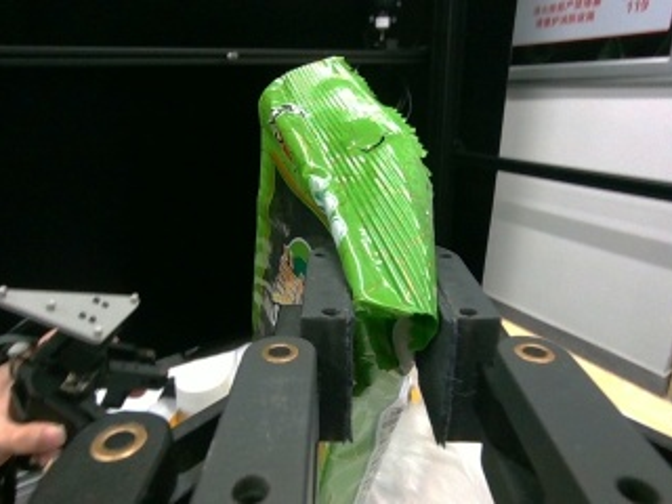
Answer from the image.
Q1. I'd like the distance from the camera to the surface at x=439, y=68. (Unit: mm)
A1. 1441 millimeters

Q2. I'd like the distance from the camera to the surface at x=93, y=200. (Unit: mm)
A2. 1191 millimeters

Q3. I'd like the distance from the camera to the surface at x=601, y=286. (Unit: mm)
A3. 1463 millimeters

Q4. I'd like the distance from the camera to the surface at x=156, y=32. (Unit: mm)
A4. 1139 millimeters

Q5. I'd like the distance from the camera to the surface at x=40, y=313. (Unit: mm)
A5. 307 millimeters

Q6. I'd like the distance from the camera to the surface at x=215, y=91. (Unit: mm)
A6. 1261 millimeters

